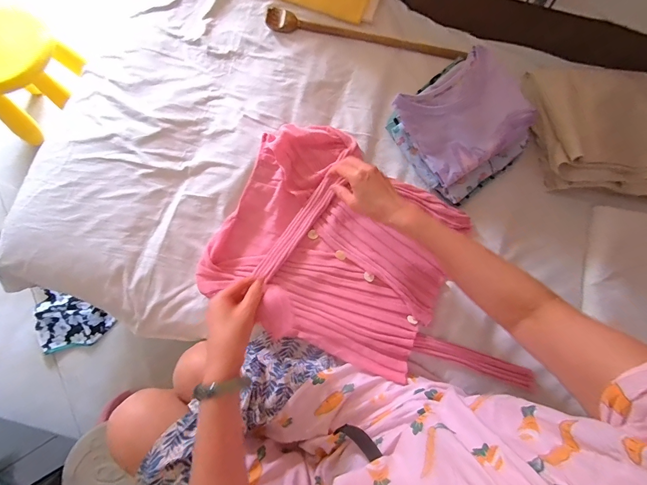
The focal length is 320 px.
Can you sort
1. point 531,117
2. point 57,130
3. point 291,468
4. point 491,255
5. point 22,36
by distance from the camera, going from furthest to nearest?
point 22,36 > point 57,130 > point 531,117 > point 291,468 > point 491,255

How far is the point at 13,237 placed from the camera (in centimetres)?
58.2

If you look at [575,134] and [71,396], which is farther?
[71,396]

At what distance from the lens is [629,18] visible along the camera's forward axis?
0.790 metres

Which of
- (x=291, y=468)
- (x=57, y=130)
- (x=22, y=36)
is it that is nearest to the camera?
(x=291, y=468)

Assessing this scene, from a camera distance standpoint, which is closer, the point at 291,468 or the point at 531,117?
the point at 291,468

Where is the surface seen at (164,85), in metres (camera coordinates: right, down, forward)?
(-0.313, -0.309, 0.621)

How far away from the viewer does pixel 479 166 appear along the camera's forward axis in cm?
60.6

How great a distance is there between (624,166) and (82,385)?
4.731 feet

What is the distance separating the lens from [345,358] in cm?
54.2

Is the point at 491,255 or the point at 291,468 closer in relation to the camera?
the point at 491,255

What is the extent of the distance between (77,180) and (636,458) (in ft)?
2.676

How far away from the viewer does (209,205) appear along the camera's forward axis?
600 millimetres

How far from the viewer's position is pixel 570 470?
0.820ft

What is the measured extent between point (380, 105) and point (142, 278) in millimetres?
570

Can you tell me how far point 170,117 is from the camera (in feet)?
1.974

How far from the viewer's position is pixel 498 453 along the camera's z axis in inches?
11.49

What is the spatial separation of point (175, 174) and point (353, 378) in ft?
1.627

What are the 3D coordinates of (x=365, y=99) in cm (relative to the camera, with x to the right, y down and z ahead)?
(8.6, -29.6, 65.5)

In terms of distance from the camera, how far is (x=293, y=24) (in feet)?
2.103

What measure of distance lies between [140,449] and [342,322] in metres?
0.357

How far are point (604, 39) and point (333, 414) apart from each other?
900 millimetres

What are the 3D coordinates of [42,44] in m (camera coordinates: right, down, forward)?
(-0.803, -0.567, 0.901)
